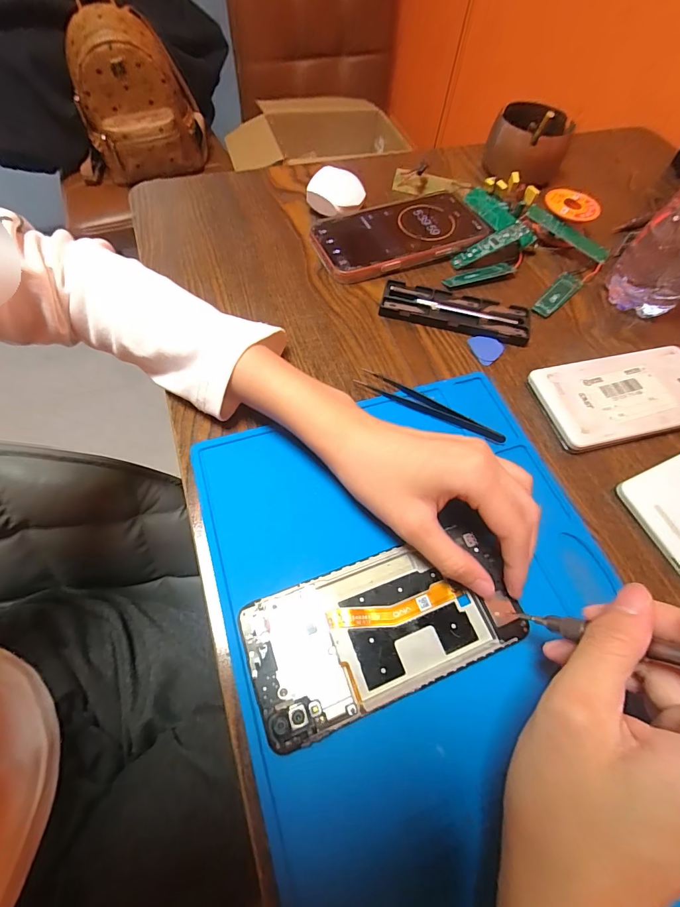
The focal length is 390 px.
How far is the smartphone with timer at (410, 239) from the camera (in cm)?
37.8
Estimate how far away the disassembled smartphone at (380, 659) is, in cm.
21.2
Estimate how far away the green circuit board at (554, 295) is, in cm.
36.0
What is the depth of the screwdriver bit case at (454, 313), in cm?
33.7
